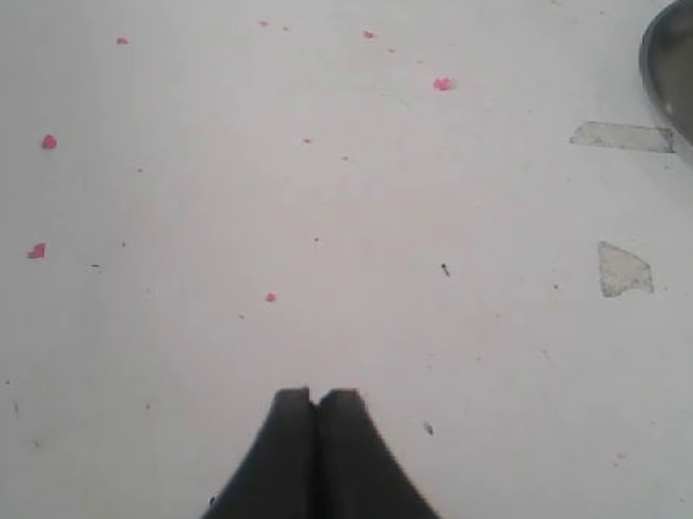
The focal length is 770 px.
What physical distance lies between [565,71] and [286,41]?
0.155 m

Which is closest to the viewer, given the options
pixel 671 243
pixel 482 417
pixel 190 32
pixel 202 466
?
pixel 202 466

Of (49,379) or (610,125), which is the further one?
(610,125)

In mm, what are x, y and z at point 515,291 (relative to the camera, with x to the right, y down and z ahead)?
(67, 13, 316)

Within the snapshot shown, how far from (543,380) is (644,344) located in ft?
0.149

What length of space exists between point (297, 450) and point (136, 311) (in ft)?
0.693

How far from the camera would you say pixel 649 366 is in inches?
11.62

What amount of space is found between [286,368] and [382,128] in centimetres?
15.2

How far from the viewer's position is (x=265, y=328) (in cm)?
29.2

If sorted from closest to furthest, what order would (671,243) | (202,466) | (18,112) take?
1. (202,466)
2. (671,243)
3. (18,112)

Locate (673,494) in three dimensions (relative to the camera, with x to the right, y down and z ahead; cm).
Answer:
(10.5, 7.5, 26.0)

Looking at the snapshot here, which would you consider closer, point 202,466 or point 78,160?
point 202,466

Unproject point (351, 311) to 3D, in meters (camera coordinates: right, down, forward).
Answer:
(0.002, 0.020, 0.302)

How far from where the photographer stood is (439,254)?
1.071ft

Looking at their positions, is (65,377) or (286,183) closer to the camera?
(65,377)

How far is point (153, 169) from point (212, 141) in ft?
0.109

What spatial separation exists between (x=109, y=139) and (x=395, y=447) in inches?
7.97

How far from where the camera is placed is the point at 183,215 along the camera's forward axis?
1.086ft

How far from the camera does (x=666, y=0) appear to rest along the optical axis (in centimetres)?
49.7

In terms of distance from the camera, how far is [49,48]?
41.7 cm

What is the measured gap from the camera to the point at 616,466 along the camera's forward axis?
26.6 cm

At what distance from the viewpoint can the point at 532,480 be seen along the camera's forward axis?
0.259 metres

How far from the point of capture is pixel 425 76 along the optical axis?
1.375 ft
